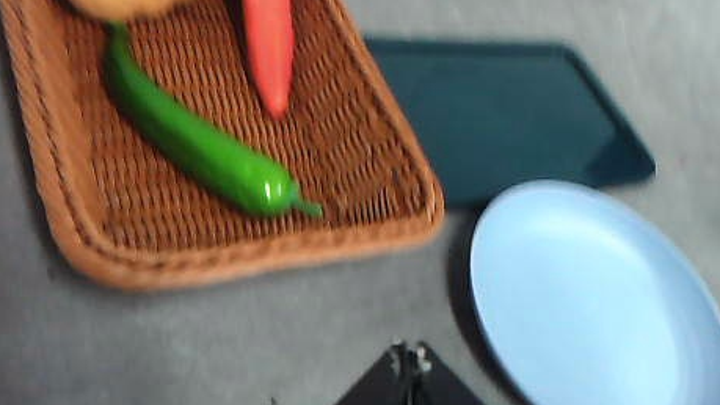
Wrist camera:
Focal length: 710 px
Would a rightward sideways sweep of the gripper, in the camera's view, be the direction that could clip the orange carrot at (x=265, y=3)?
no

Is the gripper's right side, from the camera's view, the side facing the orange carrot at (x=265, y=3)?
no

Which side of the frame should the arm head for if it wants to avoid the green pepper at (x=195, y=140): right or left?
right

